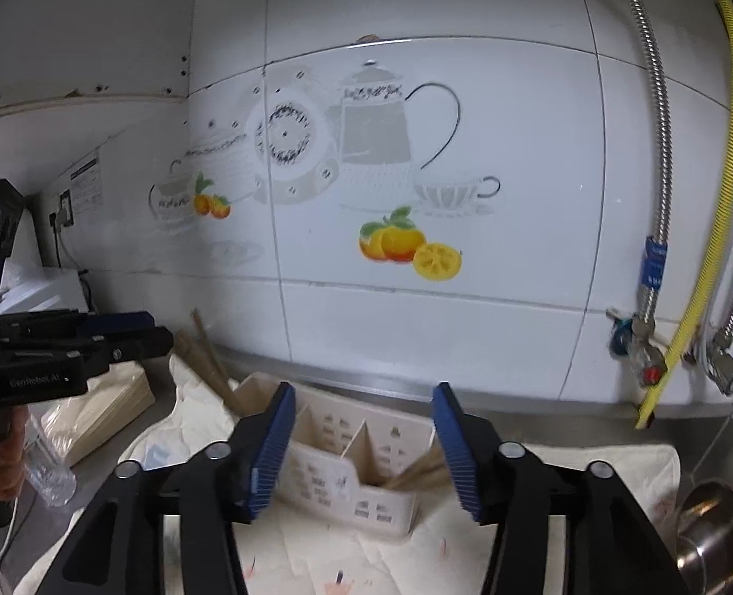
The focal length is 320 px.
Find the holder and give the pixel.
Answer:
(357,469)

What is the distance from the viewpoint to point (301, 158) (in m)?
0.300

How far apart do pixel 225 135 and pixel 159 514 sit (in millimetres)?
371

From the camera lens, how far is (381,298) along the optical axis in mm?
331

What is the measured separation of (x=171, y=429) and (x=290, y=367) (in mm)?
229

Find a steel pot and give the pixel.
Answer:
(719,539)

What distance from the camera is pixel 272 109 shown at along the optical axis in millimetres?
287

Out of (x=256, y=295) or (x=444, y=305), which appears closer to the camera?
(x=444, y=305)

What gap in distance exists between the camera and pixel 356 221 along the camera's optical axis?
30.8 centimetres

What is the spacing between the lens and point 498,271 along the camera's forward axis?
0.281 m

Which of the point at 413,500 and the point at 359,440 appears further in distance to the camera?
the point at 359,440

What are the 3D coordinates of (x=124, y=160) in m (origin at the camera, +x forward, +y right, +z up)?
(0.380, -0.392, 0.228)

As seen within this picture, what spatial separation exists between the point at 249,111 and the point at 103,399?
0.496 metres

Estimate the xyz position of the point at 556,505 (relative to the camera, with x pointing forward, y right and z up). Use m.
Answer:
(0.060, 0.050, -0.053)

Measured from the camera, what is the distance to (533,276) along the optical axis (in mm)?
272

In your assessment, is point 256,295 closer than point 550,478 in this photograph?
No

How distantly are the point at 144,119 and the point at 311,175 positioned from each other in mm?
308

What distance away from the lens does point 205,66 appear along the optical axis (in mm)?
285

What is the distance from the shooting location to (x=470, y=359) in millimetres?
323
